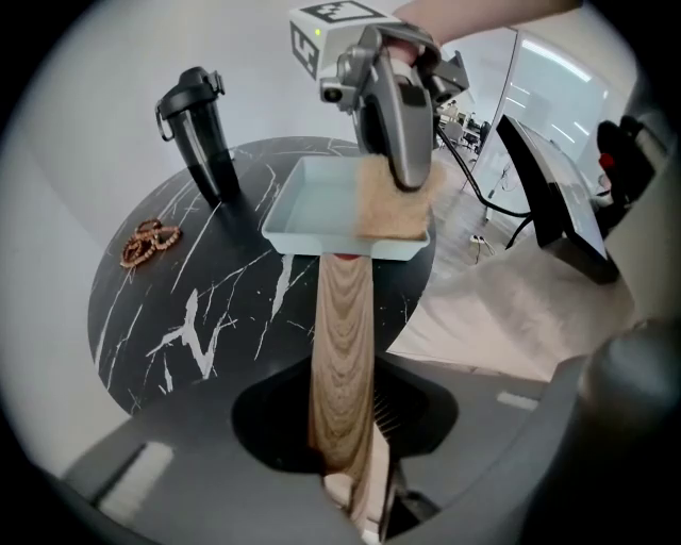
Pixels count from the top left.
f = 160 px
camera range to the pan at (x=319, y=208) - 21.6 centimetres
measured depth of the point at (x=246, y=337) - 12.3 centimetres
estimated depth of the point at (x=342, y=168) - 24.1 centimetres
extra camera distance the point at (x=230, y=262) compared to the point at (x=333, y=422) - 10.0 centimetres
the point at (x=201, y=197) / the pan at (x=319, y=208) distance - 26.7 centimetres
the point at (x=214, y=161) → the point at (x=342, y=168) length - 20.8 centimetres
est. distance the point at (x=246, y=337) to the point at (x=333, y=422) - 9.9 centimetres
